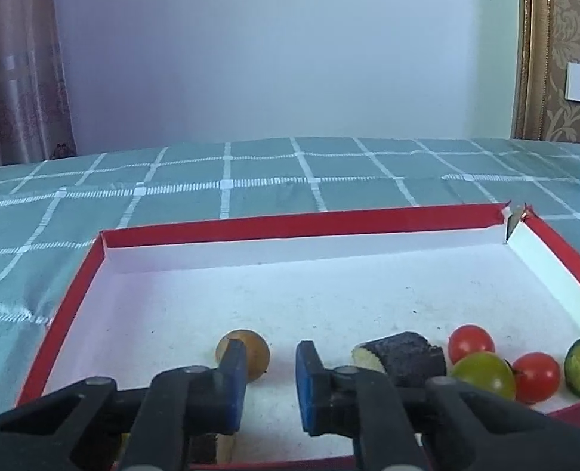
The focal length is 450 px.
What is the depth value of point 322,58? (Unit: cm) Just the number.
101.2
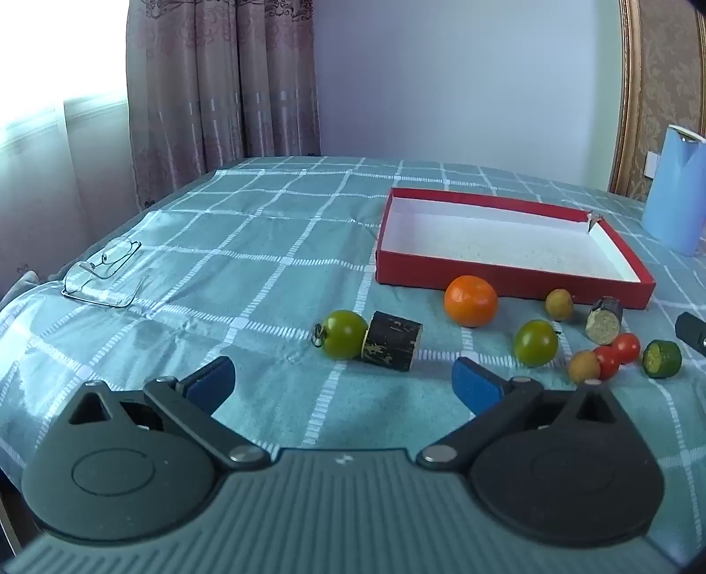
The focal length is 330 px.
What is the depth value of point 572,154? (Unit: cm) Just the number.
90.5
